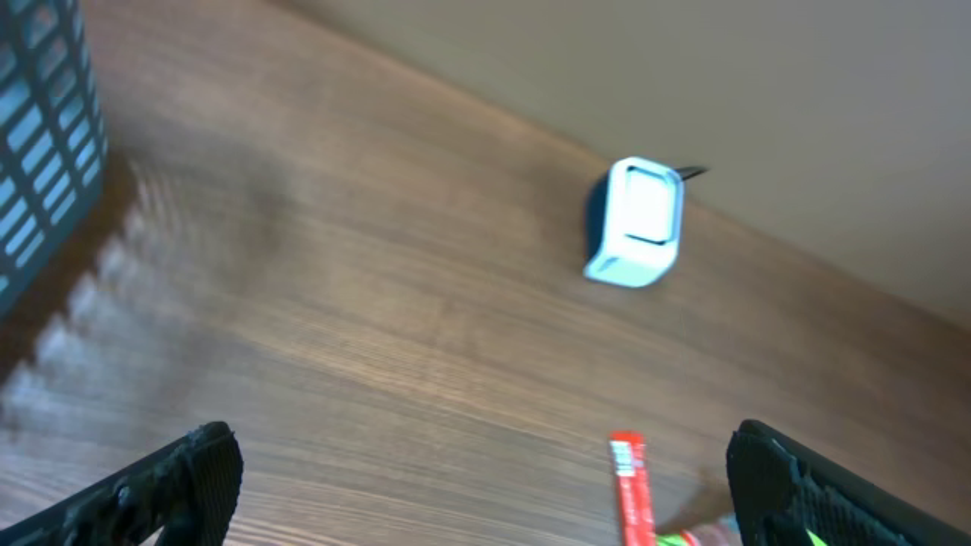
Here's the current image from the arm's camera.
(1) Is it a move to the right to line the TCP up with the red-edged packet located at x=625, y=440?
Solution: yes
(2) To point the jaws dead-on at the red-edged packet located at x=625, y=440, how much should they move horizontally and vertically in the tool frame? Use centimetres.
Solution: right by 13.9; down by 29.4
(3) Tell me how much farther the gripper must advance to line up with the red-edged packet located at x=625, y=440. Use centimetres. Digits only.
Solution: 29.9
